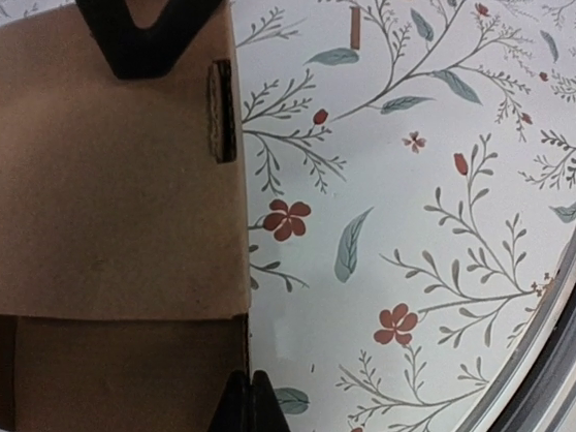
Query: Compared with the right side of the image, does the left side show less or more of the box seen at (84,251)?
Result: More.
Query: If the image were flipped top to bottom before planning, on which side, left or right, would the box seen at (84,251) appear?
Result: Left.
